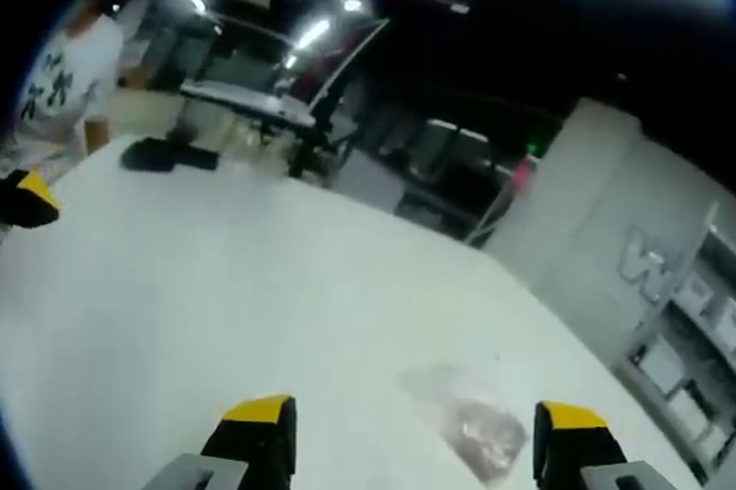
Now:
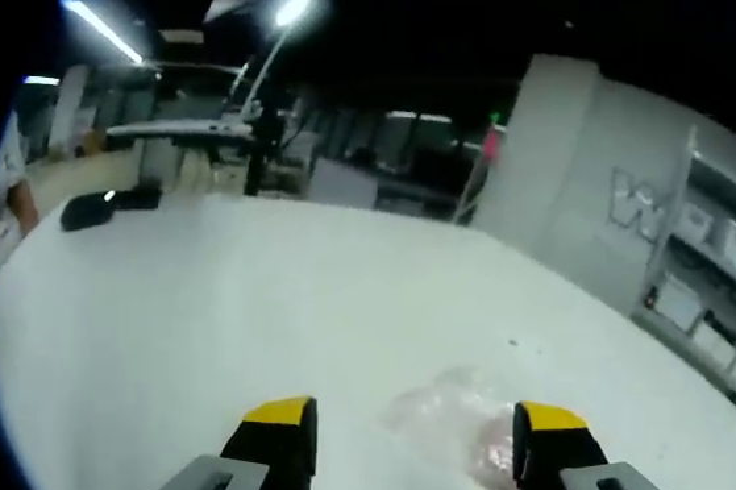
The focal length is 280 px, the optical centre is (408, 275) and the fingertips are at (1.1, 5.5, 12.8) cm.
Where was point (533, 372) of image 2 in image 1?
[512, 388]
